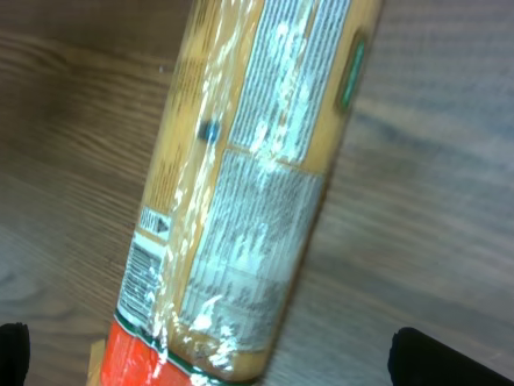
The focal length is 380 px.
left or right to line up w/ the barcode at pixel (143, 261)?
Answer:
left
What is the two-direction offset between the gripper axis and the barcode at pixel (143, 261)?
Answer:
left by 0.034 metres, down by 0.031 metres
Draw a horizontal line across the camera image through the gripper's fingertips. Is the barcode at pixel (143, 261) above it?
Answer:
yes
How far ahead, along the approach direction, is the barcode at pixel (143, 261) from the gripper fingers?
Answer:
around 0.088 metres
